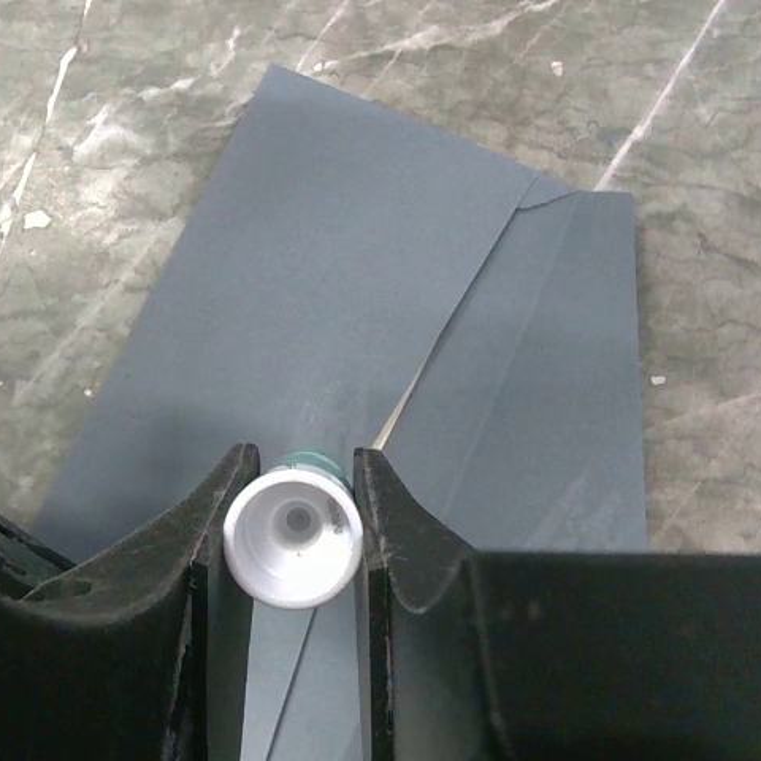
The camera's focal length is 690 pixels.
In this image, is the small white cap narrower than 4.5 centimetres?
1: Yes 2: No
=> 1
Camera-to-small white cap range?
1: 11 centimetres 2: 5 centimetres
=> 1
